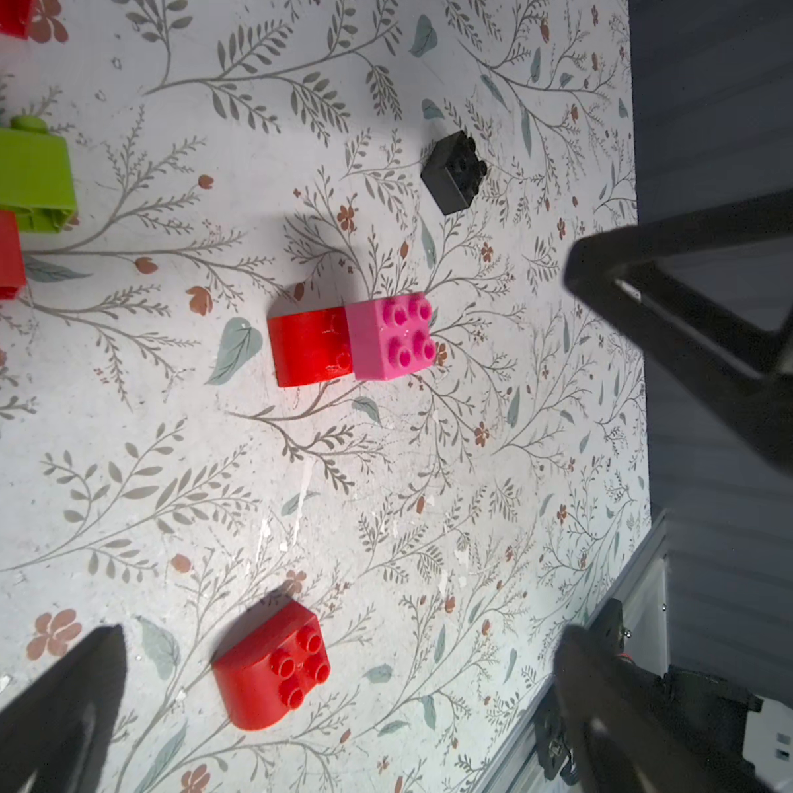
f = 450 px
Input: To line the black brick located at (455, 172) up vertically with the loose red brick located at (271, 667) in the picture, must the black brick located at (455, 172) slide to the left?
Output: yes
Input: In image terms, which way, left or right, should the gripper shift to go from the black brick located at (455, 172) over to the loose red brick located at (271, 667)?
Output: left
Input: If you index the photo as a matrix with rows counted from the top, does the black brick located at (455, 172) sit in a later row than the loose red brick located at (271, 667)?
Output: no
